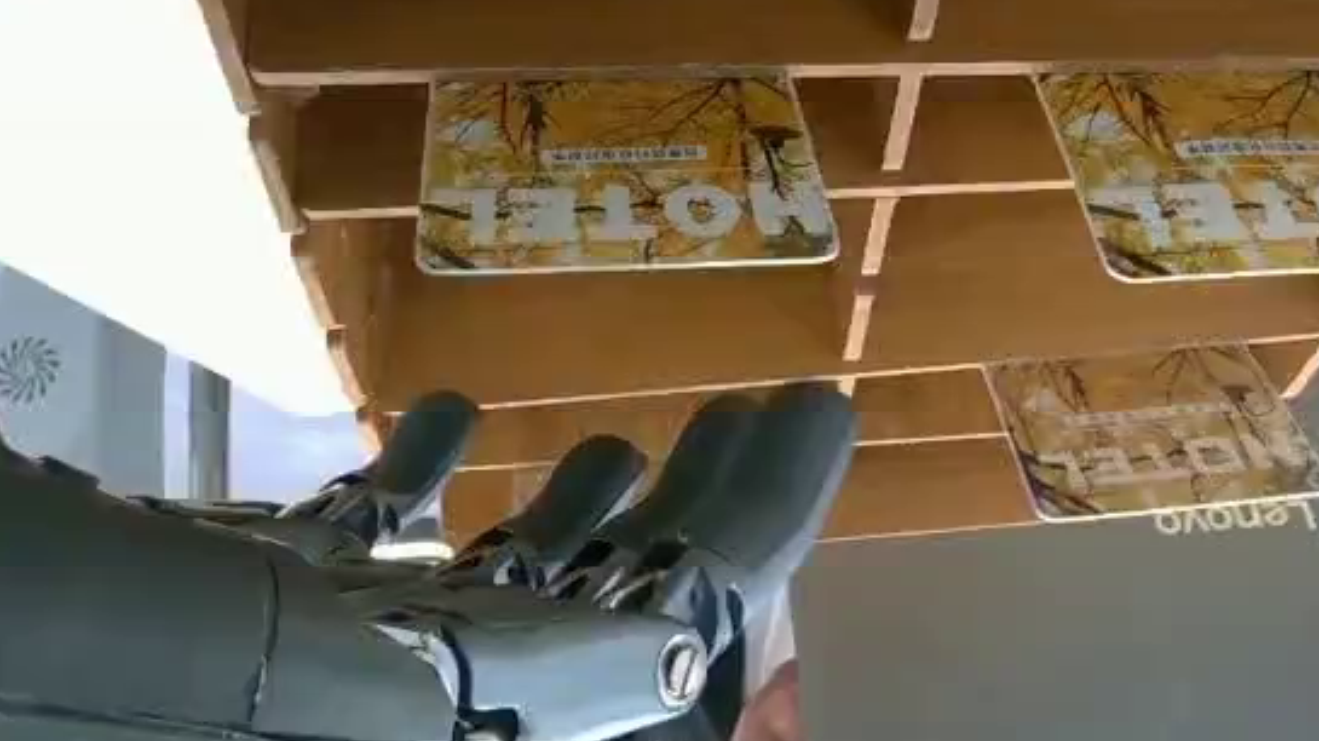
Prompt: From the camera's viewpoint, should the grey Lenovo laptop lid at x=1119, y=686 be moved left or right to close the sideways gap to the card at x=591, y=175?
Response: left

Prompt: If a robot correctly reported which side of the card at x=591, y=175 the grey Lenovo laptop lid at x=1119, y=686 is on, what did it report, right or left?
Response: right

Prompt: Pulled directly away from the camera, would the grey Lenovo laptop lid at x=1119, y=686 lead the way ahead of the card at x=591, y=175?
Response: yes

